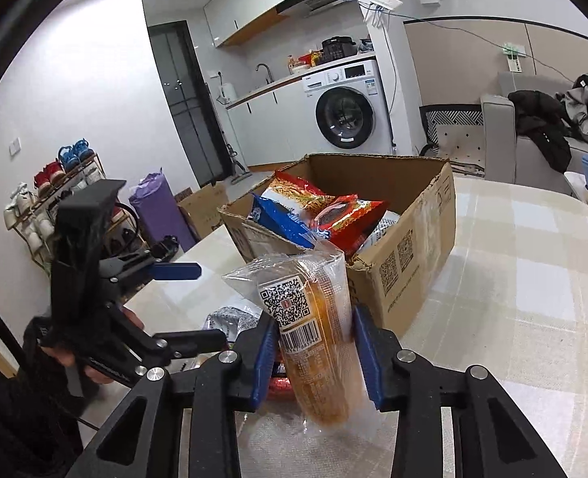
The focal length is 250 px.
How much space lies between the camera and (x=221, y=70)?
2.958 metres

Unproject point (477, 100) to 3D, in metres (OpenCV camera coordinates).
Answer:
(1.737, -1.391, 1.631)

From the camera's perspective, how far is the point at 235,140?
345.7cm

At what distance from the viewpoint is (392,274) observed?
137 millimetres

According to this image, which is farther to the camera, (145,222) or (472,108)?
(472,108)

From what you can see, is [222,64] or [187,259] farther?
[222,64]

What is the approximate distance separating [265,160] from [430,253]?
3.324m

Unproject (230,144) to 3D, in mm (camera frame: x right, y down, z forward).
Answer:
(-955, -1406, 3419)

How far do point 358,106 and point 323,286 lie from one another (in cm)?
218.9

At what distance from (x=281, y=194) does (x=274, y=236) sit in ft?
0.296

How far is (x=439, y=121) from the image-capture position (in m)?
1.981

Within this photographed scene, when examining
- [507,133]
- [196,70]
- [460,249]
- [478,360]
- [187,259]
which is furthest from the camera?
[196,70]

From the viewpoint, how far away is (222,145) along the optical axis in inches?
133.06

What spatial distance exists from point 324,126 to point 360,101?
0.476m

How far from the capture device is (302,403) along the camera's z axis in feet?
0.350

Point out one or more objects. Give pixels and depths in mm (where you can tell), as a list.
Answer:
- checked tablecloth [526, 293]
- clear-wrapped orange bread pack [318, 333]
- cardboard box [409, 244]: 146 mm

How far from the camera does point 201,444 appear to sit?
0.133 ft

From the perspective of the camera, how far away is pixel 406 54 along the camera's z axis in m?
1.673
